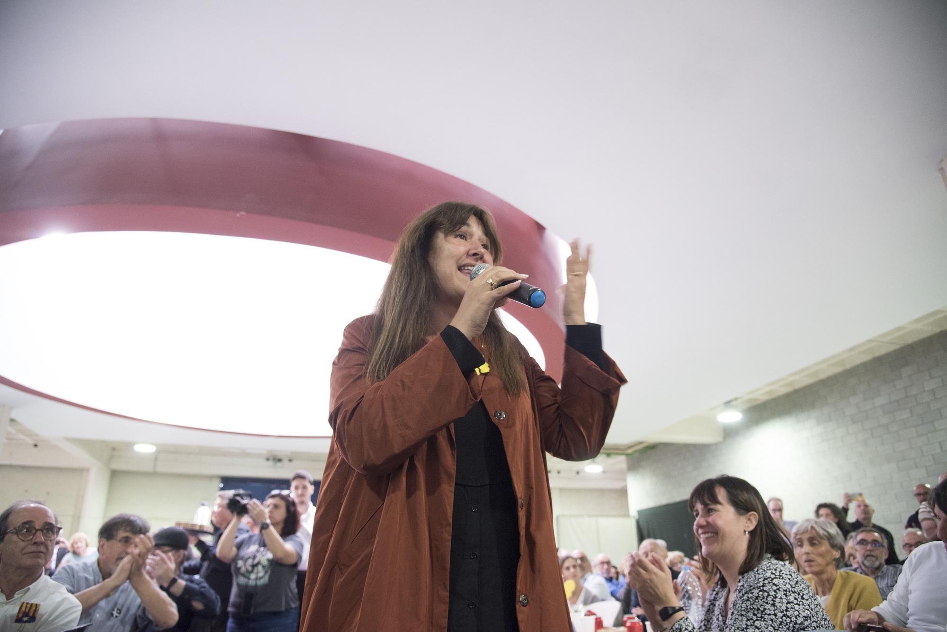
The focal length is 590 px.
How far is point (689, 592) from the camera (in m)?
2.750
